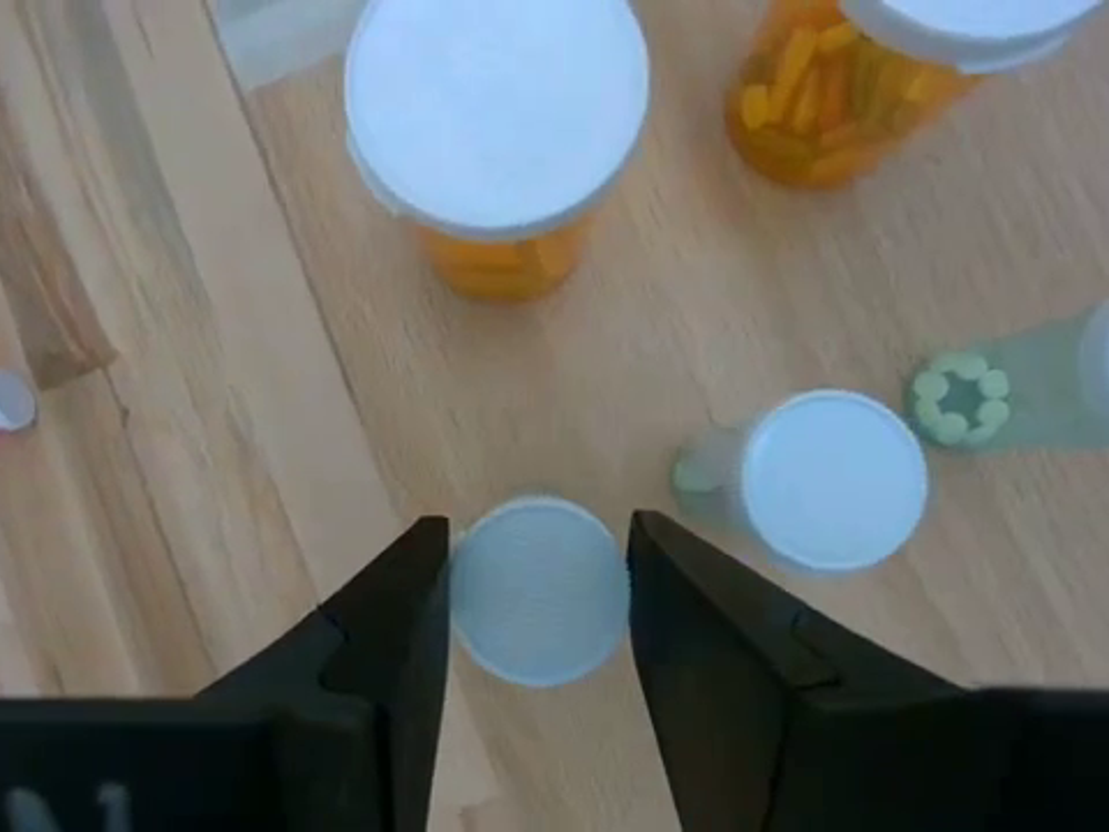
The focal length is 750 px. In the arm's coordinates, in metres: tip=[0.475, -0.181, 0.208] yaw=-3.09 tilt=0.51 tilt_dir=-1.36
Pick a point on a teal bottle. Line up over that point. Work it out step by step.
Teal bottle: pixel (534, 588)
Where the gripper would land: (537, 546)
Offset right in the image ~ 0.000 m
Offset up in the image ~ -0.006 m
Image right, in the arm's axes = (cos(yaw), sin(yaw)) = (cos(-3.09), sin(-3.09)) = (-0.999, -0.052)
Image up, in the arm's axes = (-sin(yaw), cos(yaw)) = (0.052, -0.999)
Move = offset right * image right + offset up * image up = 0.000 * (-0.999, -0.052) + (-0.006) * (0.052, -0.999) = (0.000, 0.006) m
New position = tip + move = (0.475, -0.181) + (0.000, 0.006) = (0.475, -0.175) m
Distance to move = sqrt(0.000**2 + 0.006**2) = 0.006 m
Lined up to begin with (within 0.02 m)? 0.006 < 0.02, so yes
